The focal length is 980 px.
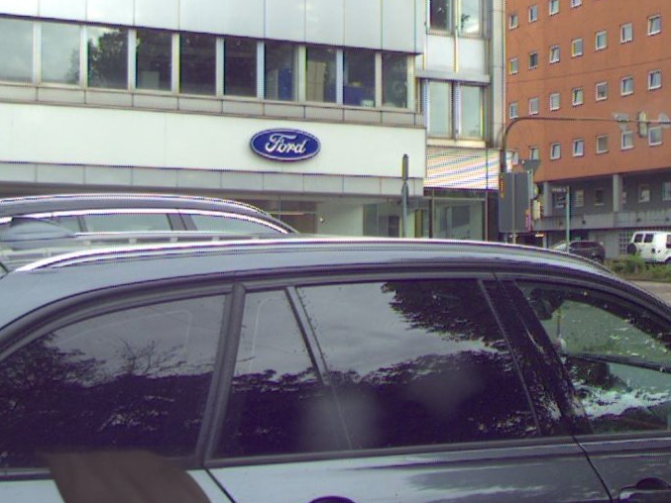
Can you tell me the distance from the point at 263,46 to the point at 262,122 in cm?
376

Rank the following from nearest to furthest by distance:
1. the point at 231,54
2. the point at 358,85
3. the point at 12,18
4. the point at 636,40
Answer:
the point at 12,18 → the point at 358,85 → the point at 231,54 → the point at 636,40

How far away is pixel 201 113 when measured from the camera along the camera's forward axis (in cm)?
2605

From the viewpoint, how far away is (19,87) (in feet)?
78.3

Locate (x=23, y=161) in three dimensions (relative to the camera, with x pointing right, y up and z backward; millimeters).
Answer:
(-7878, 2170, -23979)

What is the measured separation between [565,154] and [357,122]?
5635 centimetres

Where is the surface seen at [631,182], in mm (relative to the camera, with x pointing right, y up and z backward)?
(23255, 5286, -79201)

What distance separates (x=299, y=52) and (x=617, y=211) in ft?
175

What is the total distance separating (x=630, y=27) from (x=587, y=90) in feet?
20.2

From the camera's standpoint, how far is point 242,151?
87.1ft

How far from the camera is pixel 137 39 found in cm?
2727

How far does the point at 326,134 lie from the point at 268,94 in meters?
2.03

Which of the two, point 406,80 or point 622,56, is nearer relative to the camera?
point 406,80

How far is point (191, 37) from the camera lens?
29.2 meters

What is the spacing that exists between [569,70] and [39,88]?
63.4 metres

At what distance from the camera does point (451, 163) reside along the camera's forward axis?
3355 centimetres

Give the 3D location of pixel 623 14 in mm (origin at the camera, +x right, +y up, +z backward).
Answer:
(21693, 17285, -75295)

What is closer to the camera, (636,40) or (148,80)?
(148,80)

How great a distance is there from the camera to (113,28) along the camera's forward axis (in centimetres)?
2777

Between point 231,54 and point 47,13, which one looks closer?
point 47,13

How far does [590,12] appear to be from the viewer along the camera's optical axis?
78.5 m

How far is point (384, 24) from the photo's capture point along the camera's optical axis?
28546mm

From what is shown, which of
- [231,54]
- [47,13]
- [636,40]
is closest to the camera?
[47,13]
